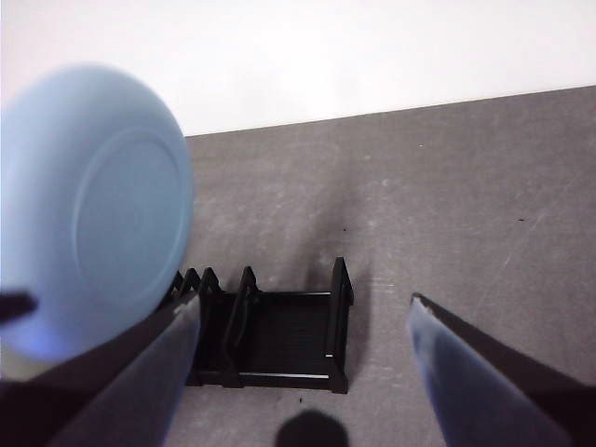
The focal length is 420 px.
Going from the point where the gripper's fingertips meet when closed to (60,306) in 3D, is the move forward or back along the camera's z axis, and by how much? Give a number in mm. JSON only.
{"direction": "forward", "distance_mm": 111}

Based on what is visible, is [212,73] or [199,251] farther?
[212,73]

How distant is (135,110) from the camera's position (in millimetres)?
289

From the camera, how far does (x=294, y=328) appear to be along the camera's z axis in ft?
1.627

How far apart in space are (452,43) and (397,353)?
1.652 feet

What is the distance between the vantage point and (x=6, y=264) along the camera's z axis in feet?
0.712

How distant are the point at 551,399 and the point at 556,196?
1.830ft

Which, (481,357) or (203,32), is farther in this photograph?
(203,32)

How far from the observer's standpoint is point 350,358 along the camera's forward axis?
459mm

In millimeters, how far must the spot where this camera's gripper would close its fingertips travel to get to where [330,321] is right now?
285

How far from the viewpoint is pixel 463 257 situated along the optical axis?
515mm

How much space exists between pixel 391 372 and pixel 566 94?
55.4cm

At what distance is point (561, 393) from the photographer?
0.070 m

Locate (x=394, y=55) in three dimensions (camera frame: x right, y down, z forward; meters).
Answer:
(0.149, -0.279, 0.705)

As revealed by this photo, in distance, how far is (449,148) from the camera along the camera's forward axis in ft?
2.162

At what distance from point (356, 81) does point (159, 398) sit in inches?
28.33

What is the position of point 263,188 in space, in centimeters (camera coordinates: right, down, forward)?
(-7.1, -5.6, 70.0)

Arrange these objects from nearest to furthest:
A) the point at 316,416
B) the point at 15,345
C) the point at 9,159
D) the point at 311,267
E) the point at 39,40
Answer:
1. the point at 9,159
2. the point at 15,345
3. the point at 316,416
4. the point at 311,267
5. the point at 39,40

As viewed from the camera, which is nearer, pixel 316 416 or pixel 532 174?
pixel 316 416

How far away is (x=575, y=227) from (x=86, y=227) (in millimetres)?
523

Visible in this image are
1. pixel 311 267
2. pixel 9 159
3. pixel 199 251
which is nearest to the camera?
pixel 9 159

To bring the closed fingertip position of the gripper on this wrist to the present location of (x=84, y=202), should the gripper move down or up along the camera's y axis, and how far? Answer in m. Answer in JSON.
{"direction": "up", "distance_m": 0.038}

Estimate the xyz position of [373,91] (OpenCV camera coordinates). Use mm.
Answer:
(123, -235, 755)

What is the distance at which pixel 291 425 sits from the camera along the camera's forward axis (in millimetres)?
424

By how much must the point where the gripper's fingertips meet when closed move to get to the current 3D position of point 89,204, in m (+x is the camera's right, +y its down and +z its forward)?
(-0.134, -0.037, 0.129)

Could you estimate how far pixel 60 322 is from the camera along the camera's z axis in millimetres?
247

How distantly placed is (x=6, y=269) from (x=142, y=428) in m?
0.173
